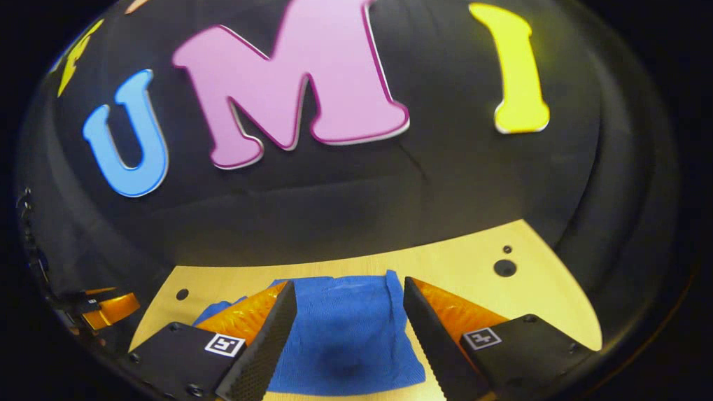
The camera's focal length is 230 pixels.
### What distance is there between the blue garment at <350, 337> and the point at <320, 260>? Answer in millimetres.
Roughly 244 mm in a straight line.

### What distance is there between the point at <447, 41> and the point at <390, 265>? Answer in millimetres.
Roughly 508 mm in a straight line.

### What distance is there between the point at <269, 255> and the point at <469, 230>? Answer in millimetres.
Roughly 495 mm in a straight line.

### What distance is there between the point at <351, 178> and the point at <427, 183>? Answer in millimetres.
Roughly 144 mm in a straight line.

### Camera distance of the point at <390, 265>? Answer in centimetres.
Around 47.9 cm.

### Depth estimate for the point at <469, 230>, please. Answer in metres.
About 0.503 m.

